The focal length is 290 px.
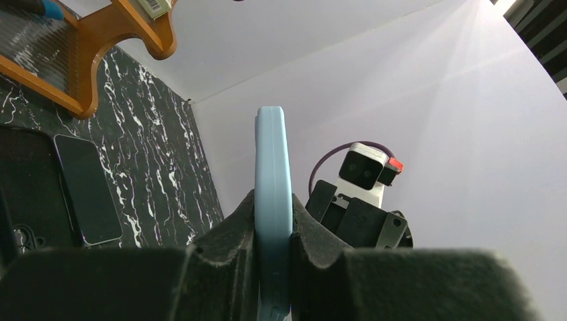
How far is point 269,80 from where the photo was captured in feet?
3.046

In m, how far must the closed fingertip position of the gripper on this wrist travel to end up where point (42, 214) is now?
0.294

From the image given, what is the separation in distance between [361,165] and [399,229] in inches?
3.02

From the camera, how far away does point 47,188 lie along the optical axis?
1.052 feet

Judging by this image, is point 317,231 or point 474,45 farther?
point 474,45

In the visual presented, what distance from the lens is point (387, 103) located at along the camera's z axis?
0.831m

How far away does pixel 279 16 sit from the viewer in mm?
724

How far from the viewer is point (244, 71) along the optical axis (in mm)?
895

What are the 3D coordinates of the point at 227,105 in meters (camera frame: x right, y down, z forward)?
(-0.168, -0.190, 0.946)

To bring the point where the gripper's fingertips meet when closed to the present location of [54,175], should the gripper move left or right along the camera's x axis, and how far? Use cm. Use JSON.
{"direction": "left", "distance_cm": 26.0}

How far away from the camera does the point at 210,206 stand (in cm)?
77.0

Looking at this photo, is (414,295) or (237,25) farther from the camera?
(237,25)

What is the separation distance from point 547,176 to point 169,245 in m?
0.891

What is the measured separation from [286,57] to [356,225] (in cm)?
71.6

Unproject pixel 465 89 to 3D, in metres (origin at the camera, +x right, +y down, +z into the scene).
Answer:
(0.517, -0.204, 0.788)

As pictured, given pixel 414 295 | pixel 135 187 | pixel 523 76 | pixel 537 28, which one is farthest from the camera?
pixel 537 28

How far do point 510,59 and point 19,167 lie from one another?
106.3cm

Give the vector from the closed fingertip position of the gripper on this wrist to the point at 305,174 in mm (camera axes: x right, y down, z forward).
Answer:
(84, 16, 705)

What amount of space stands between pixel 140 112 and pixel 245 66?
389 millimetres

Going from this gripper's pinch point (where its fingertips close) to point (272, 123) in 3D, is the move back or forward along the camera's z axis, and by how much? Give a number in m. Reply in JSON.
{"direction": "back", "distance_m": 0.027}

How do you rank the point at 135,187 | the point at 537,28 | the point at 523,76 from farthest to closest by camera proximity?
1. the point at 537,28
2. the point at 523,76
3. the point at 135,187

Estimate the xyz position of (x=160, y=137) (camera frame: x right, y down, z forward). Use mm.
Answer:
(-262, -58, 642)

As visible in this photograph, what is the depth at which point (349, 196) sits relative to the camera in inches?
12.51

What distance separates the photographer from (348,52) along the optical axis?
2.905ft

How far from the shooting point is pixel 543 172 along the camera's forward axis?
27.96 inches

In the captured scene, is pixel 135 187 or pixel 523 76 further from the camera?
pixel 523 76

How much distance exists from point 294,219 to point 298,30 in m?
0.798
